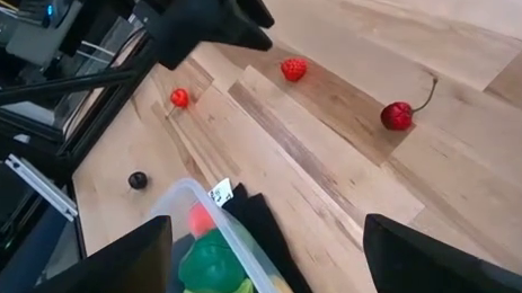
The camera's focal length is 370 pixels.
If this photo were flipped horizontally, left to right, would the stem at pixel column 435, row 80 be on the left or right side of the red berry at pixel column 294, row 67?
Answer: Left.
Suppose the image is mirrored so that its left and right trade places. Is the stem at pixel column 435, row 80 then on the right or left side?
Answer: Left.
